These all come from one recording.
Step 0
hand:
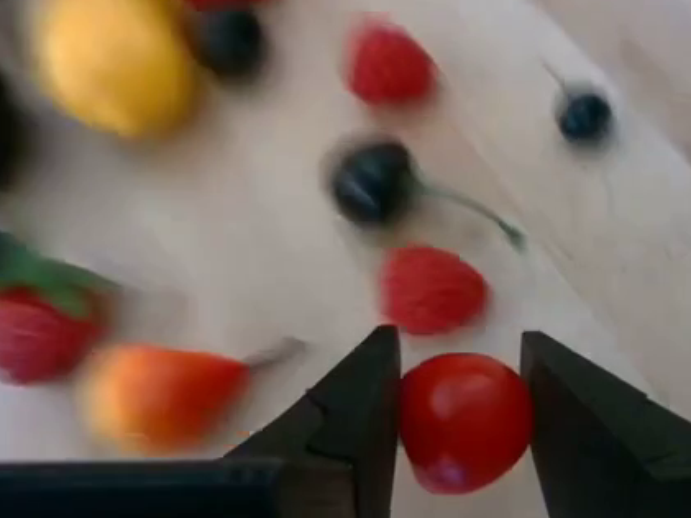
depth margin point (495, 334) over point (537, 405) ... 43 mm
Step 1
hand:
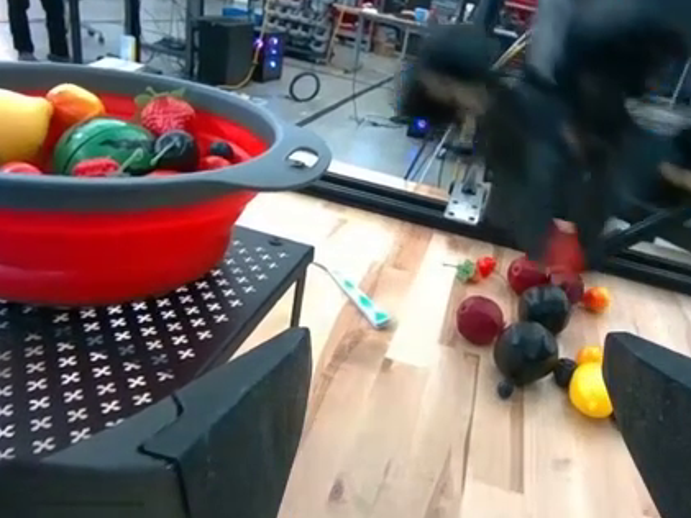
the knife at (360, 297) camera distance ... 559 mm
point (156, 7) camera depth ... 4019 mm
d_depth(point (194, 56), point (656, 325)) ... 3038 mm
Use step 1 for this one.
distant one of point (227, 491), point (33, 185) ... Point (33, 185)
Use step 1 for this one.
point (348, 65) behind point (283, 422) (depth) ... 4256 mm
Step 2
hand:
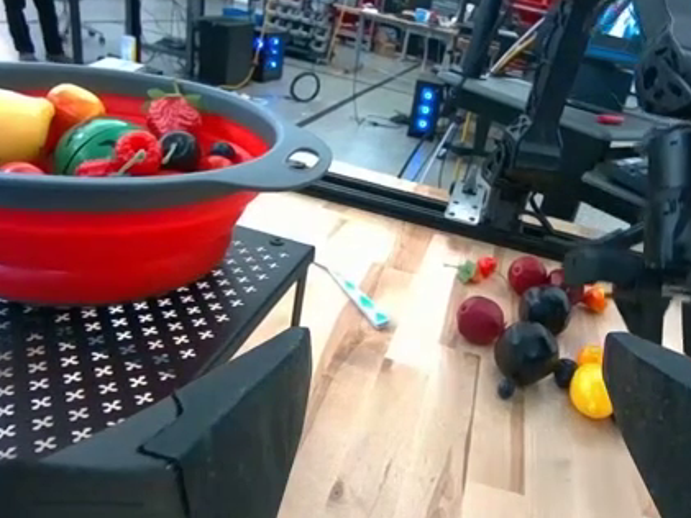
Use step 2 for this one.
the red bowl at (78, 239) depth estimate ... 219 mm
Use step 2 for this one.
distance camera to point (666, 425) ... 79 mm
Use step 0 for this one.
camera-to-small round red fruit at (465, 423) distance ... 84 mm
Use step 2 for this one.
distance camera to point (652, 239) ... 374 mm
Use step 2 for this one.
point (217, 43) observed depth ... 3570 mm
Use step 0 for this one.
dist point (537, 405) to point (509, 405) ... 6 mm
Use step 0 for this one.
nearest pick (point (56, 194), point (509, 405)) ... Point (509, 405)
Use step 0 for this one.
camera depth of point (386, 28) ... 153 mm
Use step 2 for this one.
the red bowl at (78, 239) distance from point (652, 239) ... 368 mm
